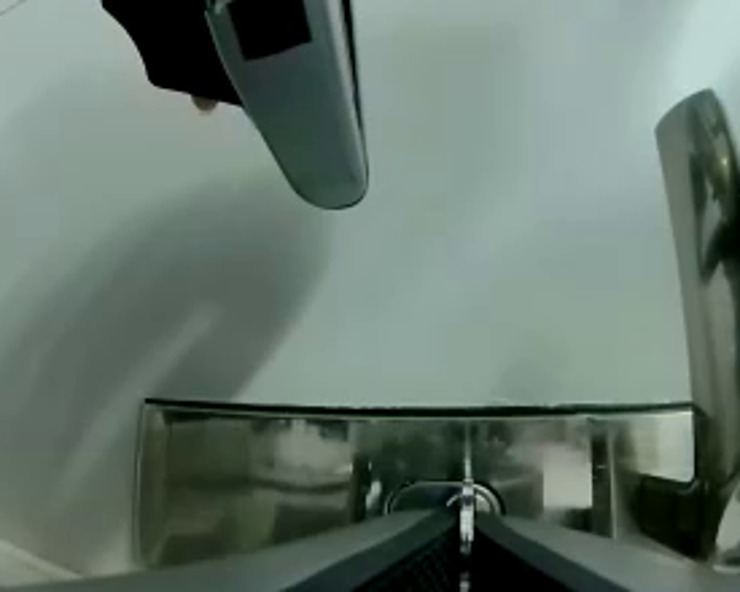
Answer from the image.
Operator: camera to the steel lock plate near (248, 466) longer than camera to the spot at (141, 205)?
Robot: No
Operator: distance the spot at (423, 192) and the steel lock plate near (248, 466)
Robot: ~0.135 m
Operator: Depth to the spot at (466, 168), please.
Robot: ~0.176 m
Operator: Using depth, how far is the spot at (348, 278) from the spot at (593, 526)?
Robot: ~0.136 m
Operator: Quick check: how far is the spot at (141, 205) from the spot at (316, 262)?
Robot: ~0.110 m
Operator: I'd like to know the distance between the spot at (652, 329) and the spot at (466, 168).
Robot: ~0.108 m
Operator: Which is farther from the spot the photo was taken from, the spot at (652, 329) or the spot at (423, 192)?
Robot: The spot at (423, 192)
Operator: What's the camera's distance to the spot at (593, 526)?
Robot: ~0.117 m
